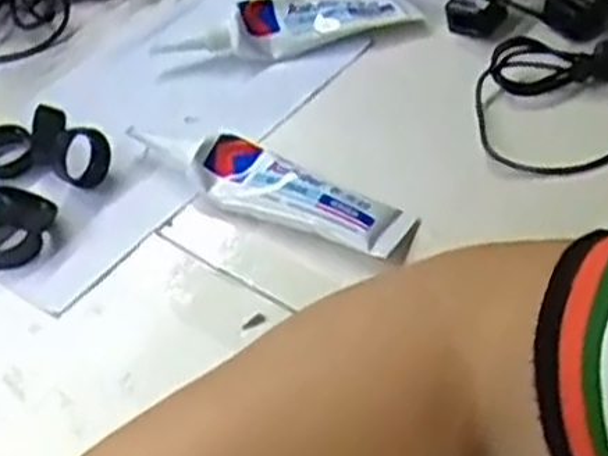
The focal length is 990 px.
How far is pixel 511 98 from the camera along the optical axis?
512 millimetres

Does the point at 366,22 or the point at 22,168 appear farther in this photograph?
the point at 366,22

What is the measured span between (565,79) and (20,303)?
0.963 feet

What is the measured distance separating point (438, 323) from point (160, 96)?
0.320m

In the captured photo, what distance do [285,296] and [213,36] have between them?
172 mm

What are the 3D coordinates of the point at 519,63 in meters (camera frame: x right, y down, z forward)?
(0.113, -0.086, 0.514)

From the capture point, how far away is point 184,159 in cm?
48.3

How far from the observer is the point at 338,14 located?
1.858ft

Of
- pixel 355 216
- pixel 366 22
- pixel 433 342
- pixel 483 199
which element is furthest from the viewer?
pixel 366 22

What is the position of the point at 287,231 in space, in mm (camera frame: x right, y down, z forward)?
(-8, 2, 458)

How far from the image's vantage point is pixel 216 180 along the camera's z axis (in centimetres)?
47.7

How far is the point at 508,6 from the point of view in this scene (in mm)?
553

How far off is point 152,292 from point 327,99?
15.5 cm

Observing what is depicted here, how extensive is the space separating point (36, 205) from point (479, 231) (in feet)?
0.733

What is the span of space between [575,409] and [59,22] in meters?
0.431

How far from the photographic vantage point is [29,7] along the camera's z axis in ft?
1.897

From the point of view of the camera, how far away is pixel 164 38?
1.817 ft

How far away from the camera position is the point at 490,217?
1.678 ft

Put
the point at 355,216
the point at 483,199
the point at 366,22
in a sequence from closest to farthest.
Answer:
the point at 355,216
the point at 483,199
the point at 366,22

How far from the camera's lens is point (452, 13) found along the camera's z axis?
0.548 metres

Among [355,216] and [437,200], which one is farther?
[437,200]

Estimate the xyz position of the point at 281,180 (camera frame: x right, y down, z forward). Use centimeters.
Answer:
(-1.0, -2.2, 46.7)

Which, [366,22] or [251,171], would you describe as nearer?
[251,171]
